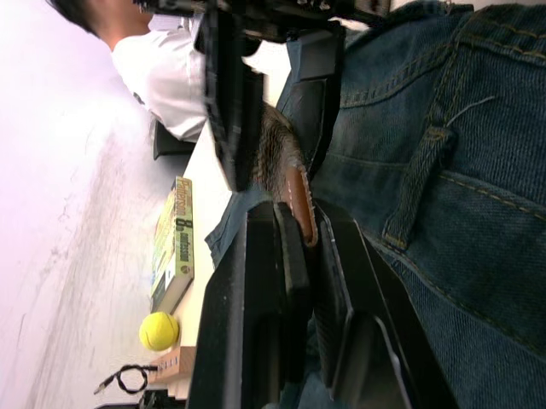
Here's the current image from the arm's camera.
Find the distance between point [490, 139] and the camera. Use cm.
14.2 centimeters

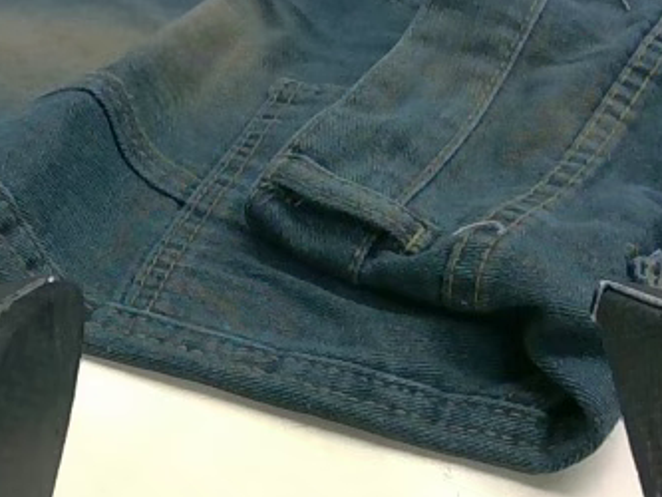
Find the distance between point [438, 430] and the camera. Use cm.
18.0 centimeters

